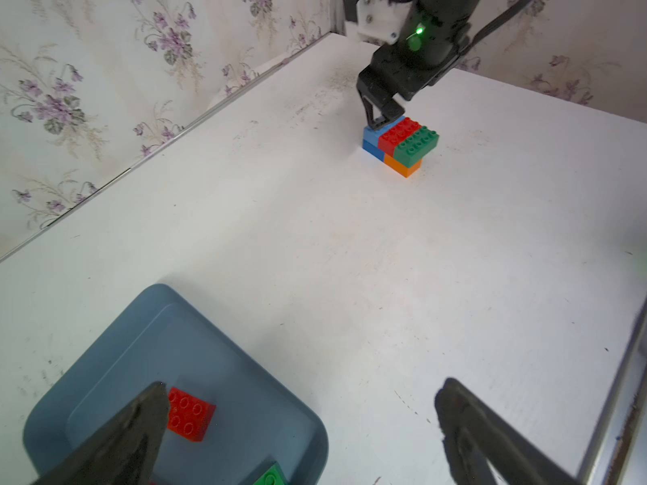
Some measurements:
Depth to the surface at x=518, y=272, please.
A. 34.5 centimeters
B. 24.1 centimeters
A.
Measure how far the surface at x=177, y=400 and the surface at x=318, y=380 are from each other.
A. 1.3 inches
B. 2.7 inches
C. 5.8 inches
C.
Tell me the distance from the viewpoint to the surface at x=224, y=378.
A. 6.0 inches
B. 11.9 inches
B.
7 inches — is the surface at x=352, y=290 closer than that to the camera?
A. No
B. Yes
A.
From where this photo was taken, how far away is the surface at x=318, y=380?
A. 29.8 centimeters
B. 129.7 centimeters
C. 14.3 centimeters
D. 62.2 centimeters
A.
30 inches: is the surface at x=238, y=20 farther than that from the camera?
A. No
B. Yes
A.
